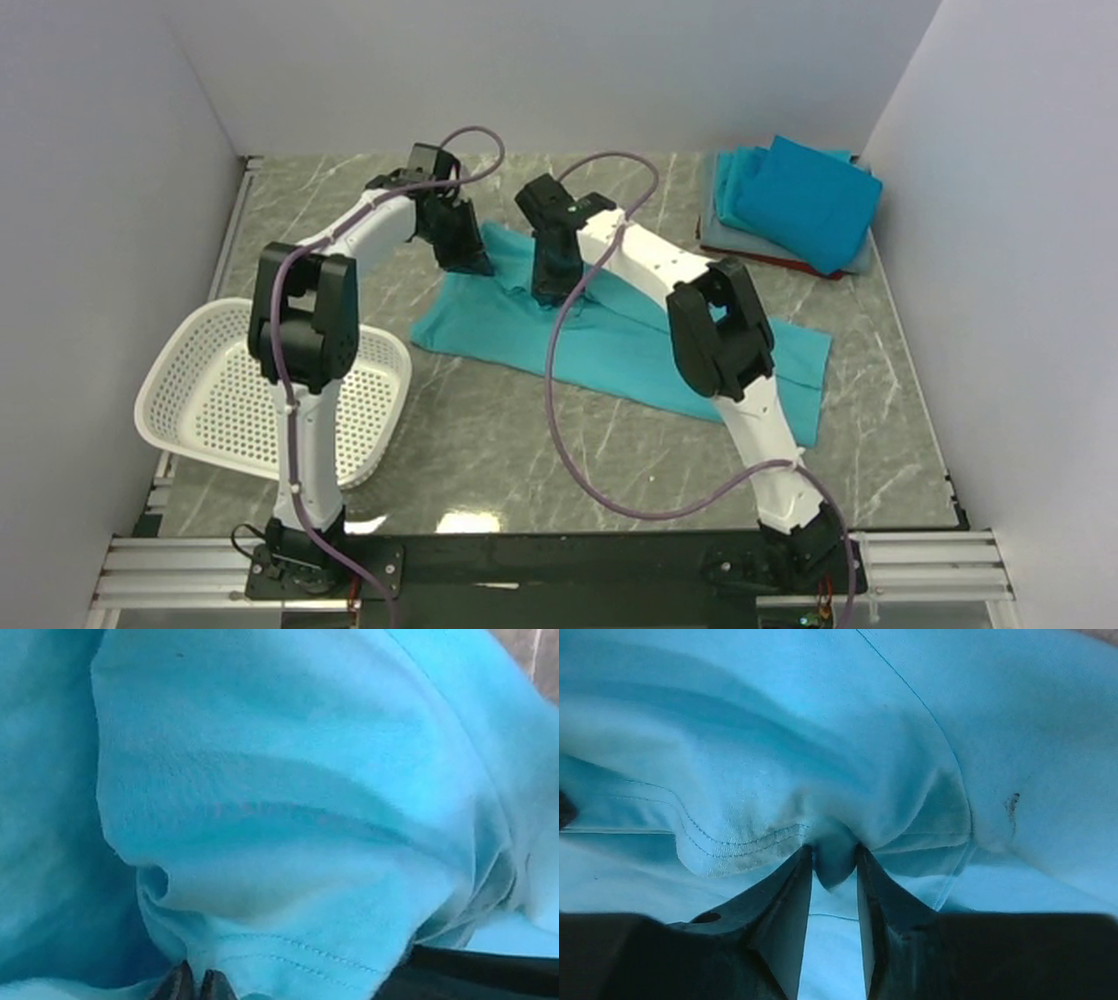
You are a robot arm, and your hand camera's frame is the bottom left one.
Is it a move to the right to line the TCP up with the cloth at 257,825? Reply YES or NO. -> YES
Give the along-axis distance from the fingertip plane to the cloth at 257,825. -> ~1.5 inches
